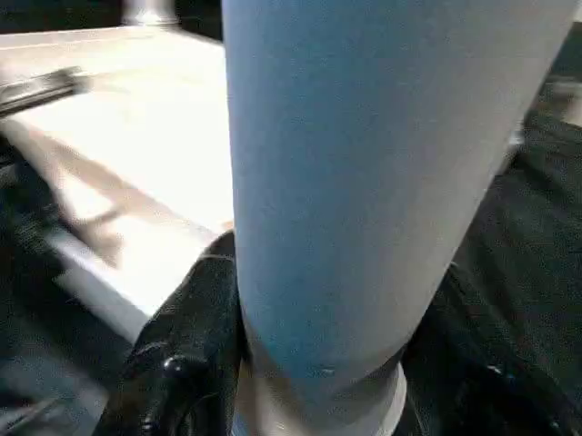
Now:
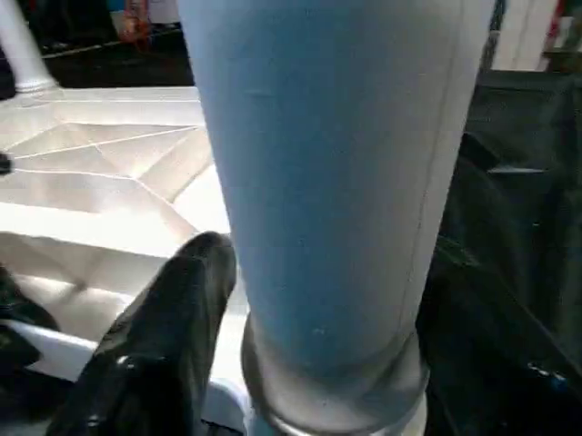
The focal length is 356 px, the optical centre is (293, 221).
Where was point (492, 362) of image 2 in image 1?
on the gripper
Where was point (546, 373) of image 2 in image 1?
on the gripper
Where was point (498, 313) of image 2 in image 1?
on the gripper
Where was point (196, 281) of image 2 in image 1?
on the gripper
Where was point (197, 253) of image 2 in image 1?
on the gripper
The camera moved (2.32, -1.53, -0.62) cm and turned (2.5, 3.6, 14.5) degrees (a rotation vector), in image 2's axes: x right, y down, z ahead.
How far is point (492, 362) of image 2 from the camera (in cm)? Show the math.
Match in image 1: it moves with the camera, so can't triangulate
Estimated depth ≈ 6.1 cm
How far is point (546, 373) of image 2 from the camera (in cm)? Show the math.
Match in image 1: it moves with the camera, so can't triangulate
Estimated depth ≈ 5.5 cm
